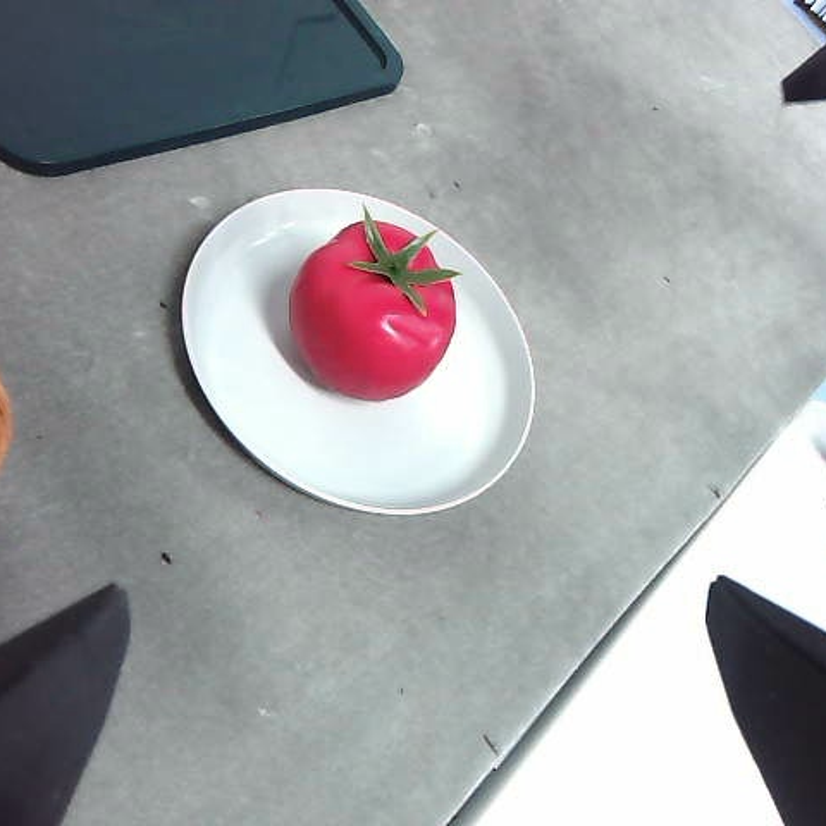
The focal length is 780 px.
(1) Before I pick it up, is the tomato wider than 9.7 centimeters? Write 1 for yes and 0 for no.
Solution: 0
(2) Say the depth of the plate. Round it.
Solution: 39 centimeters
(3) please estimate depth for the tomato
Round it.
Solution: 34 centimeters
